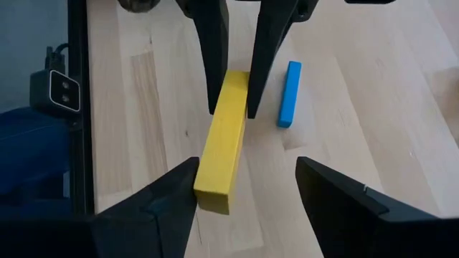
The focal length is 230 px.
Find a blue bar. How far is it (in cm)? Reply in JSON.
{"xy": [288, 93], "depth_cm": 26.6}
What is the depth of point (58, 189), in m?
0.288
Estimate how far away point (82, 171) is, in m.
0.286
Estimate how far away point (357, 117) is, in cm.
27.3
